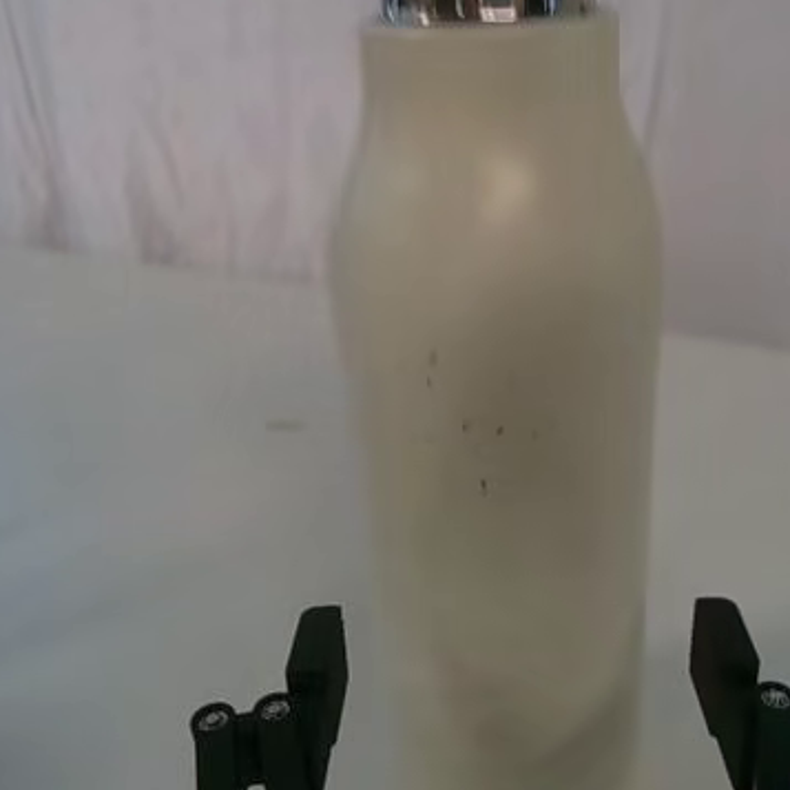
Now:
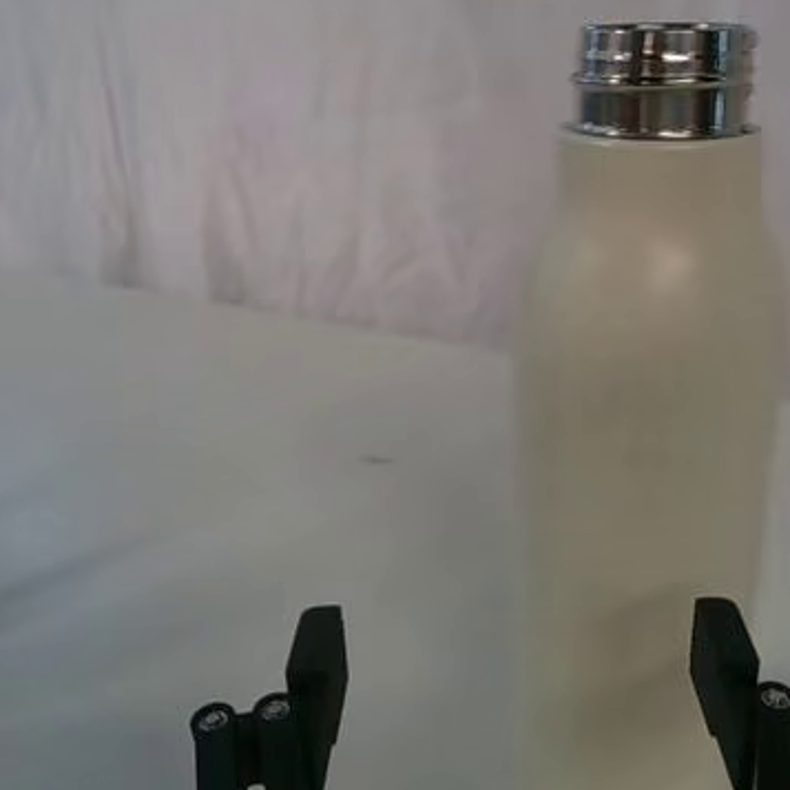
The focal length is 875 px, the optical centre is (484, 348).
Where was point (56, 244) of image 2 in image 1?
out of view
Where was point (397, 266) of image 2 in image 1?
[328, 214]
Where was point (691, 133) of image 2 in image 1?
[518, 14]
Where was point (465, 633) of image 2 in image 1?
[368, 613]
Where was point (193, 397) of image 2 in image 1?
[105, 363]
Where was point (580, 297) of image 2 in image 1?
[398, 229]
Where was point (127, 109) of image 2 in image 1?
[35, 57]
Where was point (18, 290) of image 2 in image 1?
out of view
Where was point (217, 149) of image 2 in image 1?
[132, 96]
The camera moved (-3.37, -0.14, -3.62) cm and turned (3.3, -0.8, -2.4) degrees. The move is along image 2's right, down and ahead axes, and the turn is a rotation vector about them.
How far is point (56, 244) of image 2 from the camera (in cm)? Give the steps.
Same point in image 1: out of view, so can't triangulate
Depth ≈ 84.1 cm
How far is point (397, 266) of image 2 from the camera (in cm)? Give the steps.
Same point in image 1: (328, 214)
Lens distortion: small
Corrected for the turn = (328, 214) rotated by (-3.3, 0.8, 2.4) degrees = (346, 259)
Parallax in x = 346 - 397 = -51 px
Pixels from centre = 346 - 484 = -138 px
Depth = (focal length × move right - pixels from centre × move ahead) / parallax = (875 × (-3.37) - (-138) × (-3.62)) / (-51) = (-2948.75 - 499.56) / (-51) = -3448.31 / (-51) = 67.6 cm
